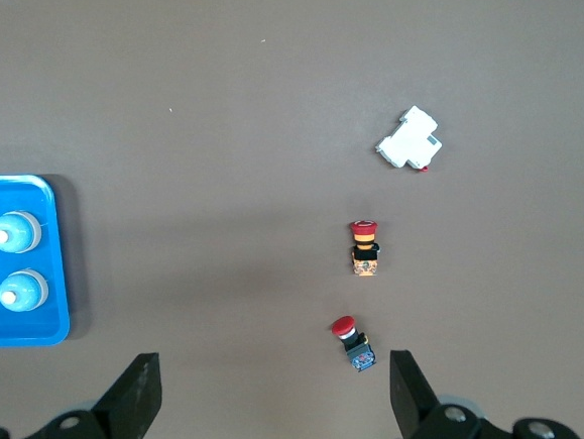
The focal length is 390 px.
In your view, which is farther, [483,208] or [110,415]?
[483,208]

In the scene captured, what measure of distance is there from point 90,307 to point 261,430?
1.124 feet

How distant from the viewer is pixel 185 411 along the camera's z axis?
0.646 metres

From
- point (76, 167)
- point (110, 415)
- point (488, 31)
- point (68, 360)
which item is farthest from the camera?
point (68, 360)

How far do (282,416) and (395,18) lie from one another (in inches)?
24.86

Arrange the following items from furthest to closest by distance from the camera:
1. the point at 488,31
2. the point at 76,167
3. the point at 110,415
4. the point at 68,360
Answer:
the point at 68,360 → the point at 76,167 → the point at 488,31 → the point at 110,415

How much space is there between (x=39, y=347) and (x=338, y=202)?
0.539m

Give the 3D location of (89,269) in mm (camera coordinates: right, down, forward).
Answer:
(-319, 79, 618)

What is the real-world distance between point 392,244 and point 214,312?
296 mm

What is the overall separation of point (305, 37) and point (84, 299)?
0.525m

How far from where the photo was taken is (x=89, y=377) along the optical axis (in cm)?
64.6

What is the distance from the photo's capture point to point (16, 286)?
0.589m

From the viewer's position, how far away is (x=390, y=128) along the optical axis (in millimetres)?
561

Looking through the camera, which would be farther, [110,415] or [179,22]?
[179,22]

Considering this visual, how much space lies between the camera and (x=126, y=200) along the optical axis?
1.962 ft

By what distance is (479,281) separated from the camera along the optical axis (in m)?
0.586

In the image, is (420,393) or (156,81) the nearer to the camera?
(420,393)

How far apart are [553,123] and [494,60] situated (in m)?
0.125

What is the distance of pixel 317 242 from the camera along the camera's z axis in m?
0.591

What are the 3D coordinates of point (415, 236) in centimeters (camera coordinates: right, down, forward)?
(18.5, 2.6, 58.2)

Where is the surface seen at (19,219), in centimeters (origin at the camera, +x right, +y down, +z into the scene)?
(-40.2, 0.0, 58.0)

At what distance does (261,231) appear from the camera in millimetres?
593

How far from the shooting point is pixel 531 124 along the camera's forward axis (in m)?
0.548
